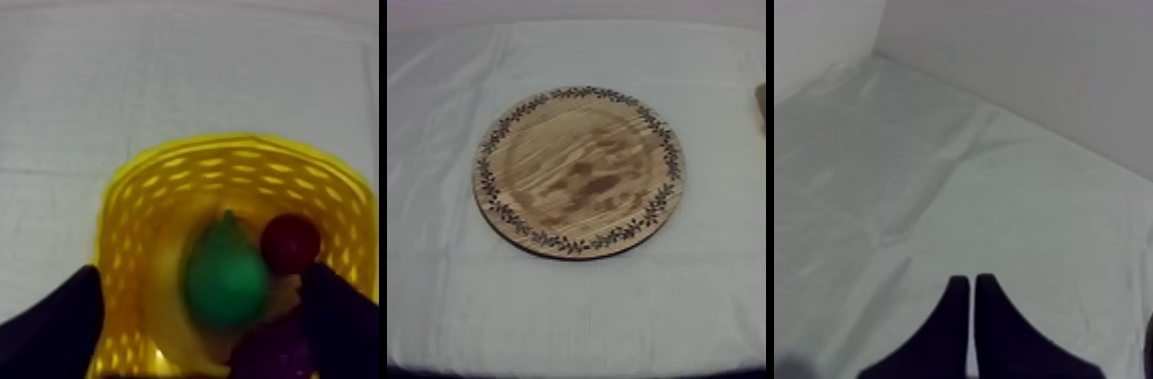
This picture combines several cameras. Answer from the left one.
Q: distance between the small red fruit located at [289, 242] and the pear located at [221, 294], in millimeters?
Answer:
About 65 millimeters
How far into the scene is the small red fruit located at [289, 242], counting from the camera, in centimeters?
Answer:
About 28.8 centimeters
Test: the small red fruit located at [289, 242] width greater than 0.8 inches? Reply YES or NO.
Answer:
YES
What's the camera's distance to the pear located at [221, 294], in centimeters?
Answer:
About 26.9 centimeters
